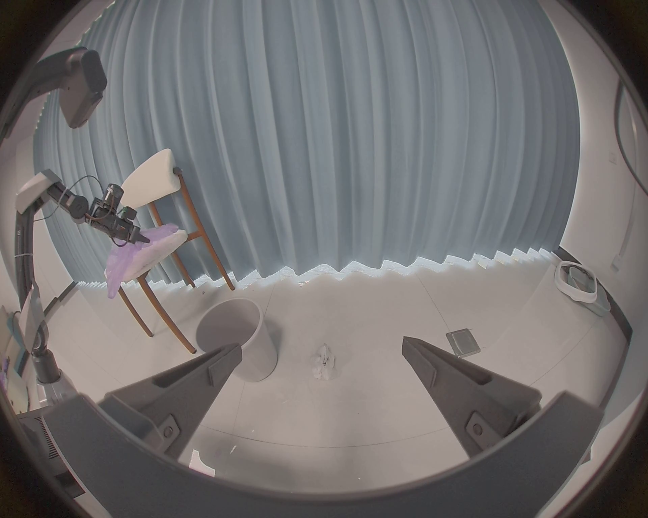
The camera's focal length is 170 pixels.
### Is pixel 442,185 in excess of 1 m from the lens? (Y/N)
N

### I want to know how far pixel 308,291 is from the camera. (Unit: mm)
about 845 mm

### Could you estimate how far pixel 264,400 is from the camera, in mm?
about 438 mm

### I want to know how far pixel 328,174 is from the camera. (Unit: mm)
about 713 mm

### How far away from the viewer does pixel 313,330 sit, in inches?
about 26.0 in

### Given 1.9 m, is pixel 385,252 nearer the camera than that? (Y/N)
Y

